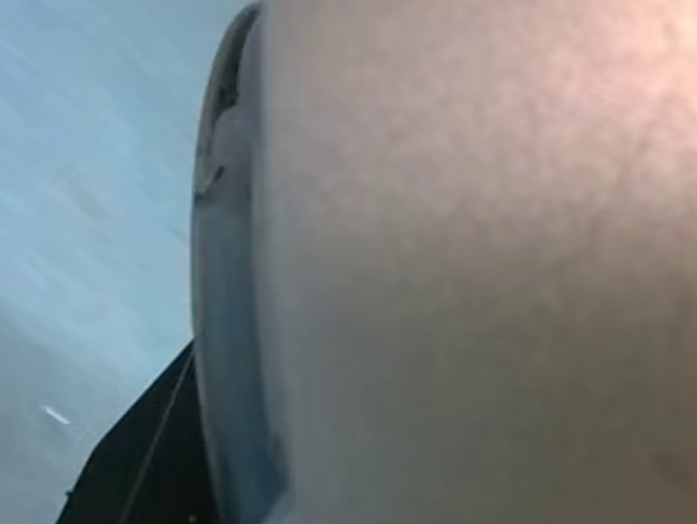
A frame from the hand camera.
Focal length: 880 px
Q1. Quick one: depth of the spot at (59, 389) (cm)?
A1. 16 centimeters

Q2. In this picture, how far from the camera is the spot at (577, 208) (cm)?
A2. 5 centimeters

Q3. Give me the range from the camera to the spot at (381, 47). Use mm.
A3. 56 millimeters

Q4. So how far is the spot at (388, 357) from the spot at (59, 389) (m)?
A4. 0.12 meters

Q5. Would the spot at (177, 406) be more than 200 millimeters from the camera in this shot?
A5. No

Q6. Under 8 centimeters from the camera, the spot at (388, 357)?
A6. Yes

